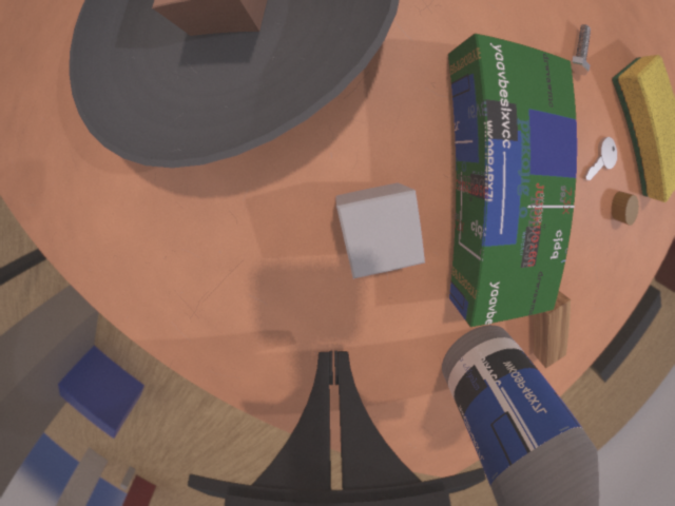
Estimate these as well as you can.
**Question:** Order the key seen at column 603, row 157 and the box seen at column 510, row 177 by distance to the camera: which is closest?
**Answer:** In the comparison between the key seen at column 603, row 157 and the box seen at column 510, row 177, the closer to the camera is the box.

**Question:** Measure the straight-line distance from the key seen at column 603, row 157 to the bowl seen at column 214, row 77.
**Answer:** distance from the key seen at column 603, row 157 to the bowl seen at column 214, row 77 is roughly 241 millimeters

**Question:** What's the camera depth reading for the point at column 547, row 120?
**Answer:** The estimated depth of the point at column 547, row 120 from the camera is 89 millimeters.

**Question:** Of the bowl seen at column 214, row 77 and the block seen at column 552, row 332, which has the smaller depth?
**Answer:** Of the bowl seen at column 214, row 77 and the block seen at column 552, row 332, the lower depth value goes to the bowl.

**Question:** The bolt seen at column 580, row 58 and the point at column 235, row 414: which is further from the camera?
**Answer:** Out of the bolt seen at column 580, row 58 and the point at column 235, row 414, the one further from the camera is the point at column 235, row 414.

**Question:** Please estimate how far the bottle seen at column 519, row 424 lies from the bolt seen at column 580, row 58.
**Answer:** The Euclidean distance from the bottle seen at column 519, row 424 to the bolt seen at column 580, row 58 measures 207 millimeters.

